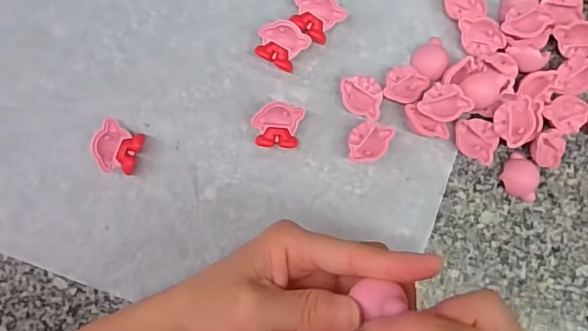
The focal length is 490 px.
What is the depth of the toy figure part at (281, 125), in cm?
36.6
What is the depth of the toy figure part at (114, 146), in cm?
35.9
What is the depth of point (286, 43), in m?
0.363
